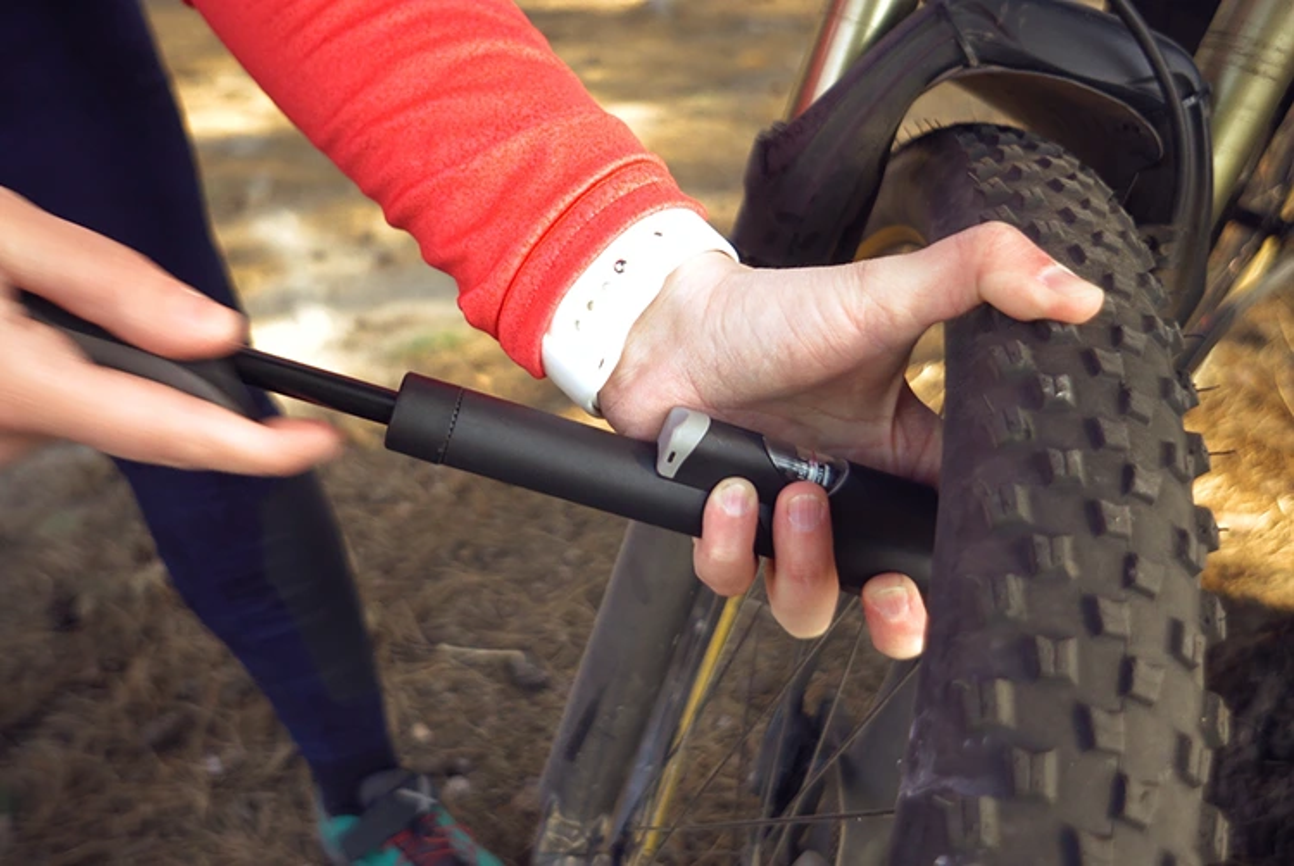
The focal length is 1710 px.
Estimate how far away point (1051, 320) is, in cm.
44.8
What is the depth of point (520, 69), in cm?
57.9
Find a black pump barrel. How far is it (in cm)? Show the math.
Pixel: (635, 476)
Edge pixels: (392, 414), (930, 539)
Size in pixels = √((930 − 392)² + (539 − 414)²) = 552 px
True size ≈ 15.5 cm
Distance from the camera = focal length × true size ÷ size in pixels = 1710 × 15.5 ÷ 552 = 48.0 cm
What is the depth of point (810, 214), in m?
0.597
